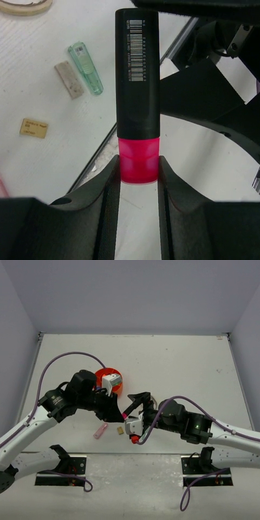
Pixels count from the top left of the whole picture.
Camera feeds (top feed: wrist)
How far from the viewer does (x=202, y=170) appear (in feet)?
1.674

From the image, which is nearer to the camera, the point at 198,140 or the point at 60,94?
the point at 60,94

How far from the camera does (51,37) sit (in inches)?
12.79

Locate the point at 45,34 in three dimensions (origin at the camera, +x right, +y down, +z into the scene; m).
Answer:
(-0.123, -0.139, 0.320)

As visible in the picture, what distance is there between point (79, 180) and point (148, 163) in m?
0.253

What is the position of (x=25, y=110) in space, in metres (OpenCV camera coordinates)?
(-0.148, -0.028, 0.313)

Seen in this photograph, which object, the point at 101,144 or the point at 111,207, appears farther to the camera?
the point at 101,144

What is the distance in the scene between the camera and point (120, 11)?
0.114 meters

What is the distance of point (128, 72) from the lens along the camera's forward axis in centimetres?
12.0

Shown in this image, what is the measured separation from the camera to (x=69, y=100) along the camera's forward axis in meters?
0.343

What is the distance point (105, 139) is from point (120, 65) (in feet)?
0.875

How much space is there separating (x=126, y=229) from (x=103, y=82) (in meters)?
0.280

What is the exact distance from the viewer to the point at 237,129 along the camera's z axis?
150mm

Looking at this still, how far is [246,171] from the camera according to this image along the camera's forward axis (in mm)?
619

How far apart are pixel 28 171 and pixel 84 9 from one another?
266 millimetres

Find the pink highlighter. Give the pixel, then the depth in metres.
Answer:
[138,81], 0.120 metres

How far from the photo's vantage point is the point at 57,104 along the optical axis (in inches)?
13.16

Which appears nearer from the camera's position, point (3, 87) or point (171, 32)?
point (3, 87)
